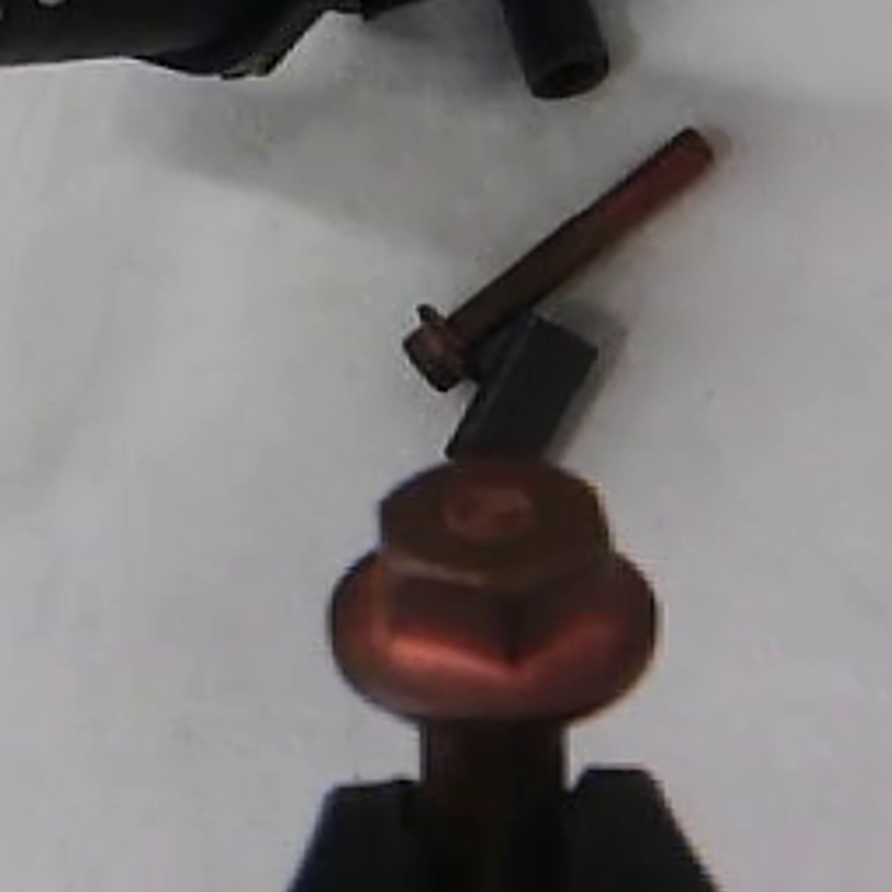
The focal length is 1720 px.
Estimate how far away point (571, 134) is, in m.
0.342
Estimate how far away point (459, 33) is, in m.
0.355
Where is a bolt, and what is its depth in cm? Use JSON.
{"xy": [442, 348], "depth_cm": 33.0}
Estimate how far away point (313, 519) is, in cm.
35.4
